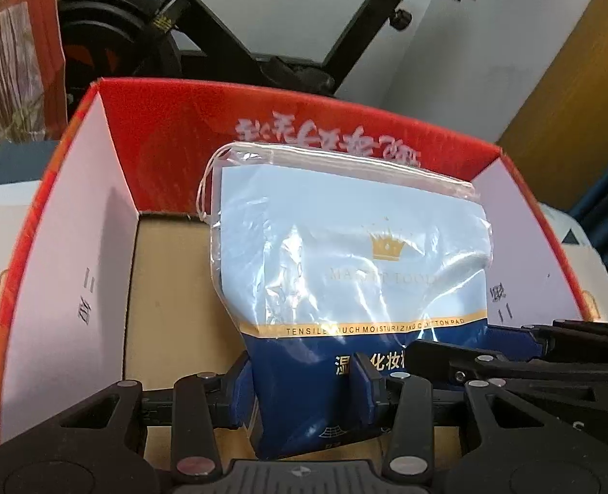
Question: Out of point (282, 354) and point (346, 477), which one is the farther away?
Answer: point (282, 354)

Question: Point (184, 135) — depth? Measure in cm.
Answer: 19.5 cm

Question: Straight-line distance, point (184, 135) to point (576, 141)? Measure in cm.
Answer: 66.6 cm

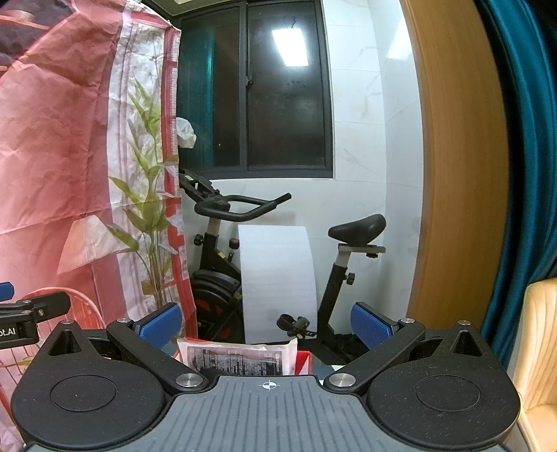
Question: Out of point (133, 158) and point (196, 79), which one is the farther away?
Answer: point (196, 79)

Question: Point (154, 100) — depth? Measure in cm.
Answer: 80.3 cm

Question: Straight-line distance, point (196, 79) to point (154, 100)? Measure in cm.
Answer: 85.9 cm

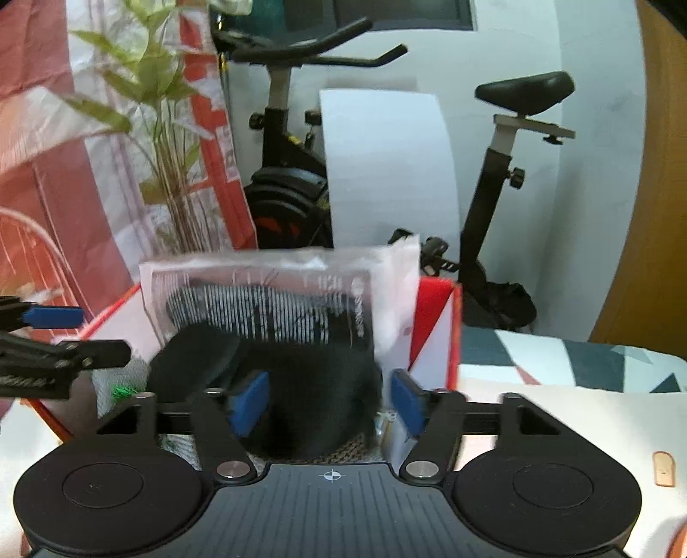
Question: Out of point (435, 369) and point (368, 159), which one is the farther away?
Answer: point (368, 159)

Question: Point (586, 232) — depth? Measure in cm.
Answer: 59.9 cm

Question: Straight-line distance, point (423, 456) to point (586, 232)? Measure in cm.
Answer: 85.4 cm

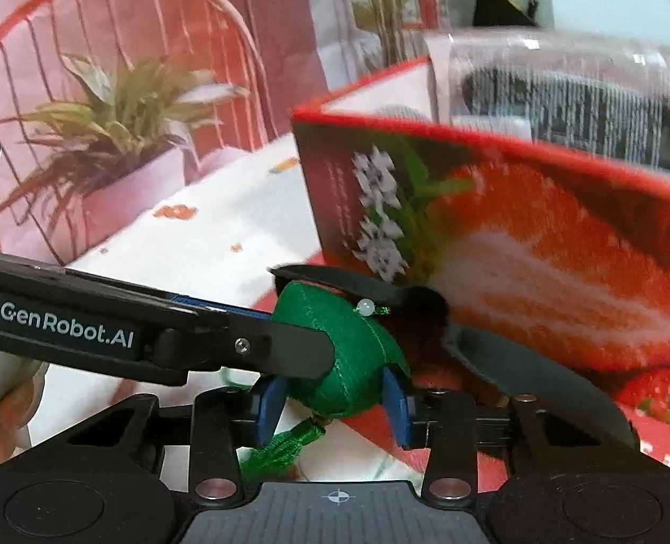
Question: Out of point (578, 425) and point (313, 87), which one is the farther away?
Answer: point (313, 87)

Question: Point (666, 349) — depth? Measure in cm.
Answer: 14.0 cm

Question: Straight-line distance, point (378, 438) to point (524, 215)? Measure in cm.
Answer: 13.9 cm

